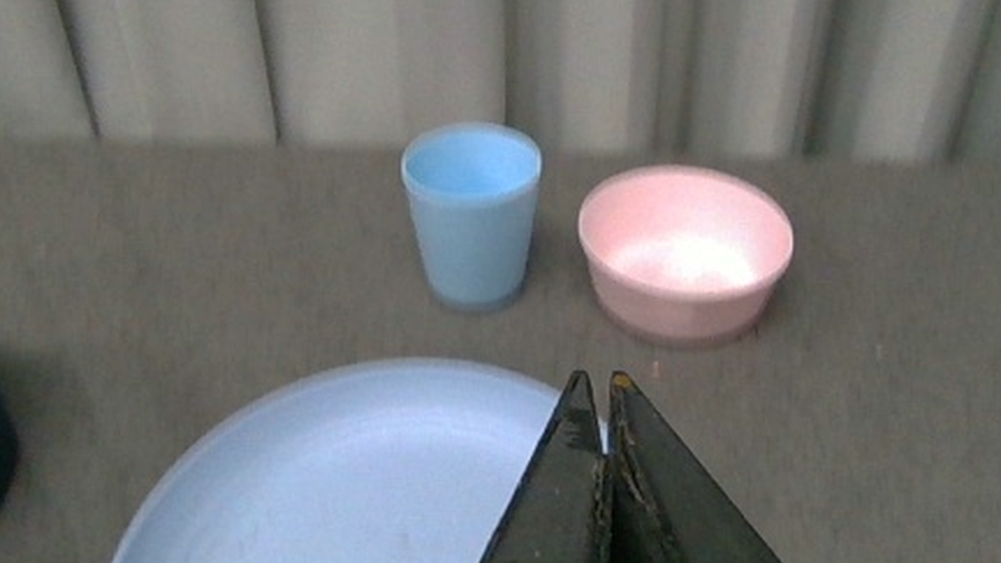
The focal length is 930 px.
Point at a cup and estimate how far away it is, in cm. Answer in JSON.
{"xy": [469, 174], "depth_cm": 54.9}
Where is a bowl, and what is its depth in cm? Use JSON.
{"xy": [687, 246], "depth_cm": 56.8}
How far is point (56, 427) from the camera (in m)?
0.461
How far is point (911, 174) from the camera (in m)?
0.653
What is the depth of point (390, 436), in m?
0.436
